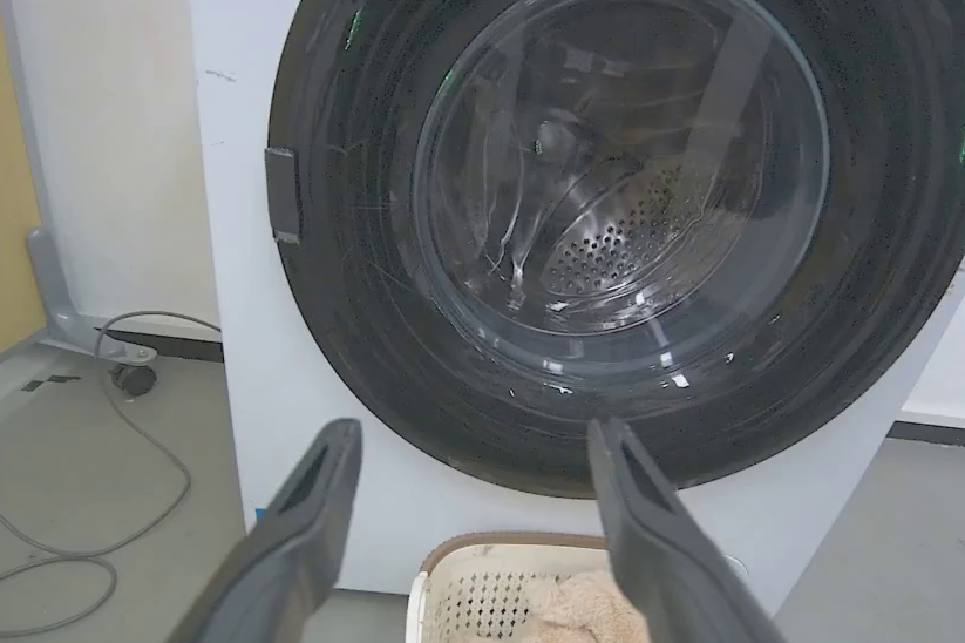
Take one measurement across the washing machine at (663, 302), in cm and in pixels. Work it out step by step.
Physical size ≈ 61.3 cm
Endpoints: (219, 302), (959, 302)
Apparent size = 959 - 219 = 740 px
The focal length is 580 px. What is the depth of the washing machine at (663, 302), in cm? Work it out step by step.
Distance from the camera = focal length × physical size / apparent size = 580 × 61.3 / 740 = 48.0 cm
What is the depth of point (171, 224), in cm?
98.4
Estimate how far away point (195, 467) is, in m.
0.859
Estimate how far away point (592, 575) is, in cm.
56.1
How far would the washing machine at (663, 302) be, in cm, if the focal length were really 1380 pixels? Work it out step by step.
Distance from the camera = focal length × physical size / apparent size = 1380 × 61.3 / 740 = 114.3 cm
